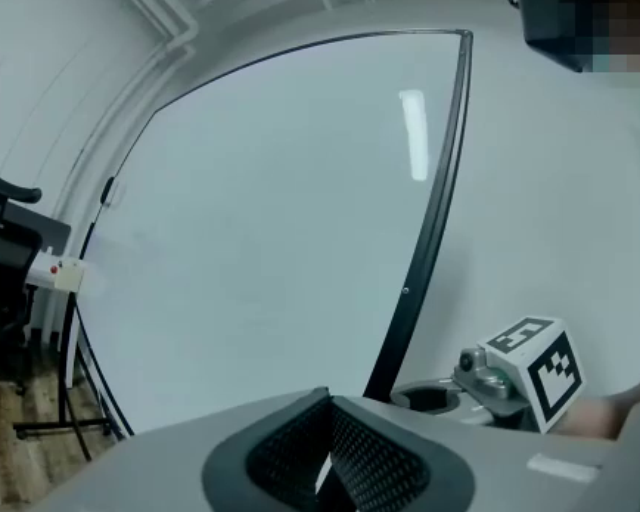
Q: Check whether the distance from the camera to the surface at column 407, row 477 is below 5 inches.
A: yes
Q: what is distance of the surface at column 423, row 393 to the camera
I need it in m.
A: It's roughly 0.19 metres from the lens.
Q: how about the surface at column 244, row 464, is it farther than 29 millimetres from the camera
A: yes
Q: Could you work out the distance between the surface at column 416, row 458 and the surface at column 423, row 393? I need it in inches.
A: About 7 inches, straight-line.
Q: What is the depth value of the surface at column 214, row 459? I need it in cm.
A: It's 5 centimetres away.
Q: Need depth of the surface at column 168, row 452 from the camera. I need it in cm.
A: Its depth is about 5 centimetres.
